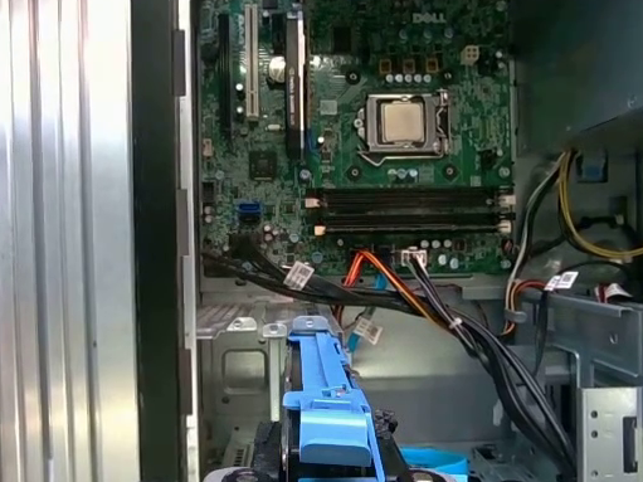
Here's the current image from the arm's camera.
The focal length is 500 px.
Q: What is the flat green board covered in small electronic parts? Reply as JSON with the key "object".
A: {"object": "motherboard"}
Q: Work out how far the spot at pixel (x=468, y=68) is from the camera's viewpoint. (Unit: centimetres) Answer in a sentence.
A: The spot at pixel (x=468, y=68) lies at roughly 39.8 cm from the camera.
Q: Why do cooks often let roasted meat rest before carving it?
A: Resting helps the meat hold on to its juices when it is cut.
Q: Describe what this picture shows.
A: It shows the inside of an open desktop computer, with a green motherboard, bundled cables and a bright blue plastic part near the bottom of the view.
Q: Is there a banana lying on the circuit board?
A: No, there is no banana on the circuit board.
Q: What depth does the camera see the spot at pixel (x=402, y=141) at? (Unit: centimetres) Answer in a sentence.
A: From the lens, the spot at pixel (x=402, y=141) is about 39.0 cm away.
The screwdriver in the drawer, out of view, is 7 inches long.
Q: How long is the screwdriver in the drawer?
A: The screwdriver in the drawer is 7 inches long.
Q: From where the camera is, is the bracket seen at (x=326, y=424) the more distant one compared to the spot at pixel (x=6, y=162)? (yes/no)
A: No
Q: What's the camera's distance to the spot at pixel (x=388, y=189)? (Unit: centimetres) Answer in a sentence.
A: The spot at pixel (x=388, y=189) is at a depth of 38.7 cm.
